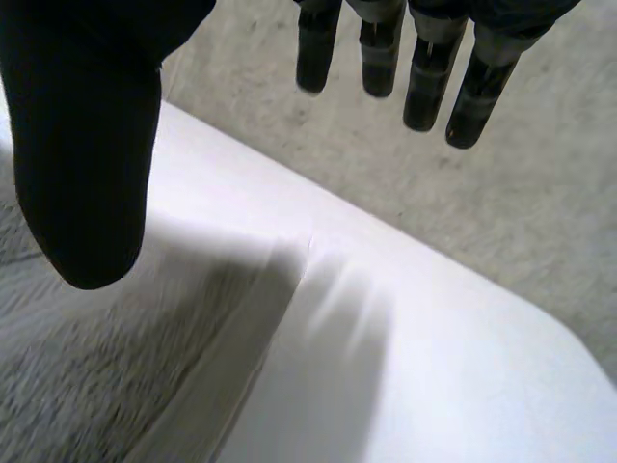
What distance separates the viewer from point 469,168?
479 mm

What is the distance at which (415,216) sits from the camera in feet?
1.684

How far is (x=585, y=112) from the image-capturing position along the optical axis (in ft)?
1.405

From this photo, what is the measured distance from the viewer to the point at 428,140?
1.594ft

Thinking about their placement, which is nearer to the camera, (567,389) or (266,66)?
(567,389)

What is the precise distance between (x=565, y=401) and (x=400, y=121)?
0.347 meters

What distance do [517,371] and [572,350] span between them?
0.525 ft

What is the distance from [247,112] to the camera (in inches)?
21.68

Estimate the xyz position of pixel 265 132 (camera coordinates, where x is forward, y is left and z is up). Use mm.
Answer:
(549, 57, 138)

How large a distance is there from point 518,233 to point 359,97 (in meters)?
0.269

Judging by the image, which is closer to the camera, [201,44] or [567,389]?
[567,389]

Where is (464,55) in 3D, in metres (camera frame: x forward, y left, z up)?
(0.450, -0.190, 0.206)

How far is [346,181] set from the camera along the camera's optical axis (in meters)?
0.531

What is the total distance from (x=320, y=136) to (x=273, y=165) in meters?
0.077

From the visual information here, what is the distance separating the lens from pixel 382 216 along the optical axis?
52.6cm

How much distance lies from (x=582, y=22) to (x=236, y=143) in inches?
17.17

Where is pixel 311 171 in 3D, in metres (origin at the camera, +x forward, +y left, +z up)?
(0.541, -0.010, 0.081)

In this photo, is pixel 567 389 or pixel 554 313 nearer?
pixel 567 389

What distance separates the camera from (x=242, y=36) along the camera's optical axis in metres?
0.527

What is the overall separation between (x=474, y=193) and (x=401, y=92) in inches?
6.27

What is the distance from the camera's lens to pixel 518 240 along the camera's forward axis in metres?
0.482
